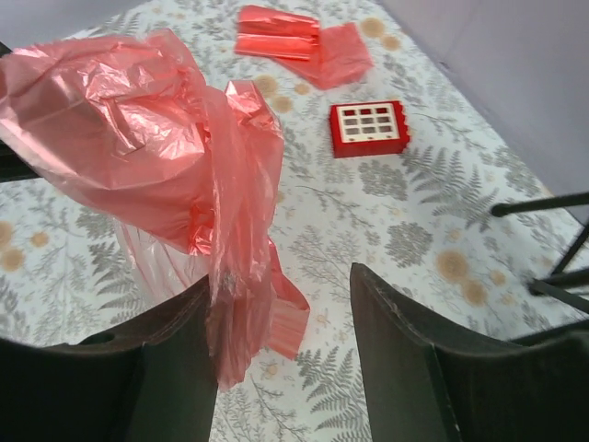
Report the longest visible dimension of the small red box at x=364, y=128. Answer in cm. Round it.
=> 10 cm
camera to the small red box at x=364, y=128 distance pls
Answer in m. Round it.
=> 0.47 m
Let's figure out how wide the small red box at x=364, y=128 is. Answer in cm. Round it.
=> 7 cm
